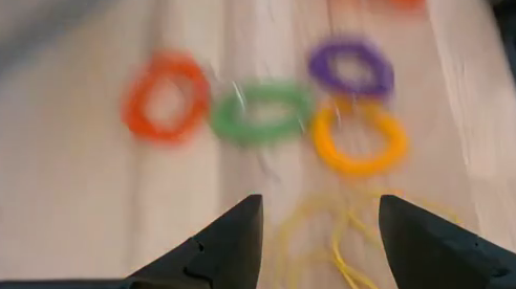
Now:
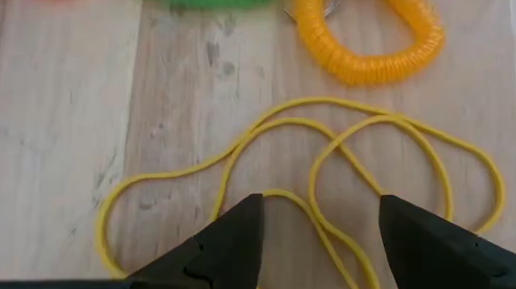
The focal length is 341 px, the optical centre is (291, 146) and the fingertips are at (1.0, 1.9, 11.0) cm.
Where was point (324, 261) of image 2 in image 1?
out of view
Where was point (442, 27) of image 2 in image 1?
[408, 134]
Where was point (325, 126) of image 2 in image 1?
[341, 207]
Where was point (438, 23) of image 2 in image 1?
[405, 132]
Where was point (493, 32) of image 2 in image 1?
[444, 129]
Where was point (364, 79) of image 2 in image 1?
[362, 172]
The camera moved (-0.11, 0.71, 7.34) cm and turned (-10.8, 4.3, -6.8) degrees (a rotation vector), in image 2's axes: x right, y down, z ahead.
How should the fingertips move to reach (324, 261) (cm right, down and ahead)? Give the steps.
Same point in image 1: out of view, so can't triangulate
Depth ≈ 11.6 cm
Right of the camera = (x - centre x) × depth / focal length = (324 - 291) × 11.6 / 341 = 1.1 cm
Down from the camera = (y - centre y) × depth / focal length = (261 - 146) × 11.6 / 341 = 3.9 cm
Offset = (right, down, depth) - fingertips = (1.1, 3.9, 11.6) - (1.0, 1.9, 11.0) = (0.1, 2.0, 0.6) cm
Between the fingers? no
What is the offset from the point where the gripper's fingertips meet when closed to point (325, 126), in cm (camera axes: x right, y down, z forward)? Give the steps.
Same point in image 1: (341, 207)
Lens distortion: small
Corrected for the turn = (341, 207) rotated by (10.8, -4.3, 6.8) degrees = (311, 146)
Parallax in y = 146 - 126 = 20 px
Pixels from centre = 146 - 146 = 0 px
Depth = (focal length × move down - pixels from centre × move ahead) / parallax = (341 × 0.71 - 0 × 7.34) / 20 = (242.11 - 0) / 20 = 242.11 / 20 = 12.1 cm
Right of the camera = (x - centre x) × depth / focal length = (325 - 291) × 12.1 / 341 = 1.2 cm
Down from the camera = (y - centre y) × depth / focal length = (126 - 146) × 12.1 / 341 = -0.7 cm
Offset = (right, down, depth) - fingertips = (1.2, -0.7, 12.1) - (1.0, 1.9, 11.0) = (0.2, -2.6, 1.1) cm
Between the fingers? no
